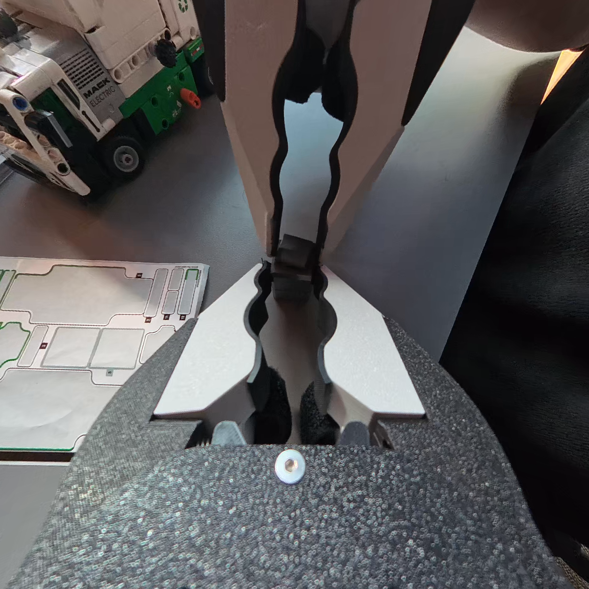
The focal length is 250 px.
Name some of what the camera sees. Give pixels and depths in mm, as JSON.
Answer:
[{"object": "sticker sheet", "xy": [79, 318], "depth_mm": 153}, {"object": "dark grey square brick", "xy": [288, 286], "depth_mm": 140}]

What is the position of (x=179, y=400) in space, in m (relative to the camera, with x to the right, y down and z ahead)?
(-0.031, 0.028, 0.066)

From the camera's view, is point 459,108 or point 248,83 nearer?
point 248,83

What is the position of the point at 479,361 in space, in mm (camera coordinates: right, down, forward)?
(116, 42, 155)

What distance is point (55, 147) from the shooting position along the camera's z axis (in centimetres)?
13.6

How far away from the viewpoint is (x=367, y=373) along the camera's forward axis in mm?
74

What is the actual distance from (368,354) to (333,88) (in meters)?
0.118

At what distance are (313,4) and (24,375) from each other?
23.0cm

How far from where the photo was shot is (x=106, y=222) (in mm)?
178

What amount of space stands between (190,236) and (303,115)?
0.503ft

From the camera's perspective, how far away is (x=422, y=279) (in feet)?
0.564

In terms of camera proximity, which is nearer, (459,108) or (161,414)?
(161,414)

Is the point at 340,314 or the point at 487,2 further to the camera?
the point at 487,2

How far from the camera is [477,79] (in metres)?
0.251

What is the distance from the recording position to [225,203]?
18.8 cm

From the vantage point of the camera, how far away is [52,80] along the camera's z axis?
125 mm

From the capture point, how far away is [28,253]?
0.547ft

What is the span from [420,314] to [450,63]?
0.286 m
